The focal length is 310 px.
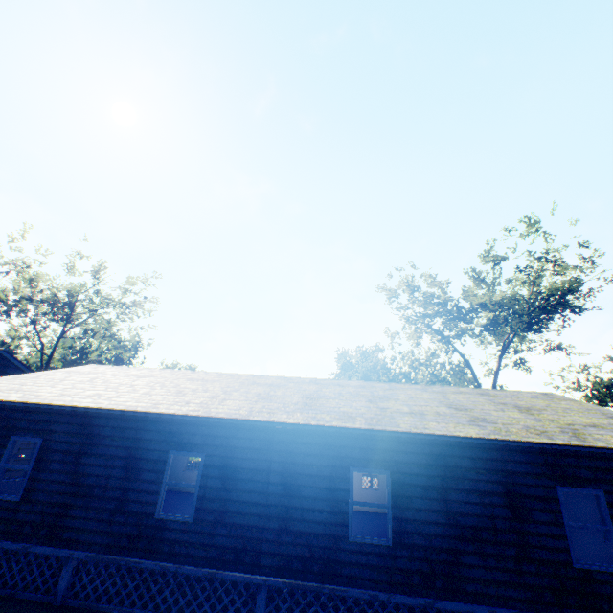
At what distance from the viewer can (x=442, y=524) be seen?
24.3 feet

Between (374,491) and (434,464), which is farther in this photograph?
(374,491)

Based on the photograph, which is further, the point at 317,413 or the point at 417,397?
the point at 417,397

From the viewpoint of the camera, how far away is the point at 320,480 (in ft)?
26.2

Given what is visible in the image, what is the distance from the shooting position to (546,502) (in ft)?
24.3

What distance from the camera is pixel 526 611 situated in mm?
6648

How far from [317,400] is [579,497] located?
31.7 ft

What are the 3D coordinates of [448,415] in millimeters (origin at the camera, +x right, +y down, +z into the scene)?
(4013, 3067, 8648)

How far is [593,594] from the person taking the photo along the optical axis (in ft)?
21.9

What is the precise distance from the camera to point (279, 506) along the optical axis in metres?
7.85

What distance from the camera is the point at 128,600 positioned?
7406mm

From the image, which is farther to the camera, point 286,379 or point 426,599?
point 286,379

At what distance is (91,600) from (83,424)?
4227mm

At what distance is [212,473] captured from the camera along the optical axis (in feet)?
27.2

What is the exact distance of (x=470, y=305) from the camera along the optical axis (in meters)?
27.8

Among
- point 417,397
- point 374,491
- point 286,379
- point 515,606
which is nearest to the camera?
point 515,606

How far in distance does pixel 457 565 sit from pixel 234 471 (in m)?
5.76

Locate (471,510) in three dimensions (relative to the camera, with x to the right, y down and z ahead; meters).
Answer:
(4.02, 4.97, 7.45)

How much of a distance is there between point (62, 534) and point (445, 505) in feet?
32.4

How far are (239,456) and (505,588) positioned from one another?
22.3 feet

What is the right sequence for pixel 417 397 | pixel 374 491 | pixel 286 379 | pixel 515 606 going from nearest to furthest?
1. pixel 515 606
2. pixel 417 397
3. pixel 286 379
4. pixel 374 491

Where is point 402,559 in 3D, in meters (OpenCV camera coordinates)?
(2.26, 5.95, 7.20)

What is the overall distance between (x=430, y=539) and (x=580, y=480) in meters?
3.99
